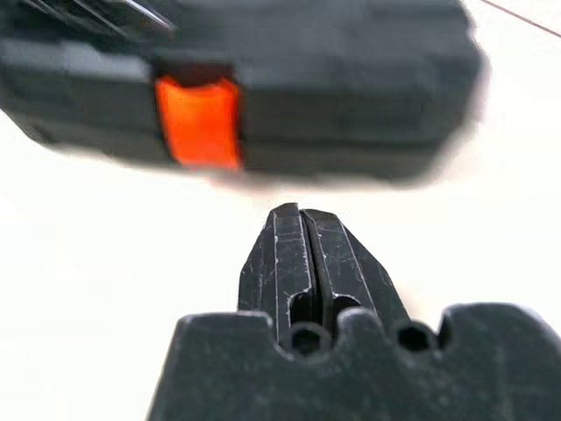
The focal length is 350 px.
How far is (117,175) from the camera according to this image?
172mm

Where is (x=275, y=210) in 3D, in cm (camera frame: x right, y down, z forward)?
(0.0, 0.1, 8.5)

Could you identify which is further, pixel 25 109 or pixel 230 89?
pixel 25 109

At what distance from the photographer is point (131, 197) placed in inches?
6.39

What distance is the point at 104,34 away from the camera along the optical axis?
5.56 inches

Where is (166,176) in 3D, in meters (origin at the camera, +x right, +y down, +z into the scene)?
(-0.055, -0.015, 0.170)

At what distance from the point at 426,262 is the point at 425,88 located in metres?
0.07

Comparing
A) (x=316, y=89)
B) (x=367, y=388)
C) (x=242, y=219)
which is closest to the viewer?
(x=367, y=388)

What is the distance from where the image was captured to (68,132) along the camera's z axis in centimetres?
17.2

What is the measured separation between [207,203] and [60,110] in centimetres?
8.1

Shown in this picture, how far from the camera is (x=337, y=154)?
5.96 inches

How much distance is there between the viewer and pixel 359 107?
135 millimetres

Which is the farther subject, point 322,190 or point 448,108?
point 322,190

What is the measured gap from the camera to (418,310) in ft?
0.42

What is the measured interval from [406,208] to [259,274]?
0.11 m

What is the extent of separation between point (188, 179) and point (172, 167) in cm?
1.3

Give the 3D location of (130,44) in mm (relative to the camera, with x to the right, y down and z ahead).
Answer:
(-60, -66, 139)

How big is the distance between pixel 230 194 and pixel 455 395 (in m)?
0.13

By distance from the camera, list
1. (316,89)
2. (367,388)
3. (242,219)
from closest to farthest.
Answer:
(367,388) < (316,89) < (242,219)

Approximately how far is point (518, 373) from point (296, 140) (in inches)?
4.65

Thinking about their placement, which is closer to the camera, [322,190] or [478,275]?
[478,275]

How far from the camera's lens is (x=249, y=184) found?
16.8cm

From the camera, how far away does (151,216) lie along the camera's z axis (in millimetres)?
156
